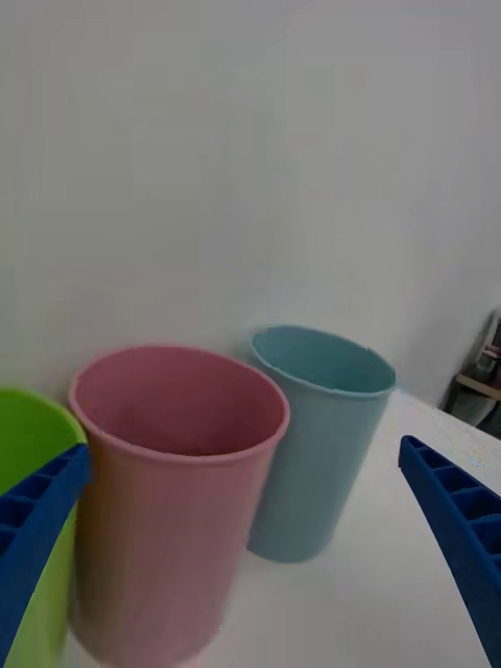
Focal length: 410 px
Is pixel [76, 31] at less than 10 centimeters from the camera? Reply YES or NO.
NO
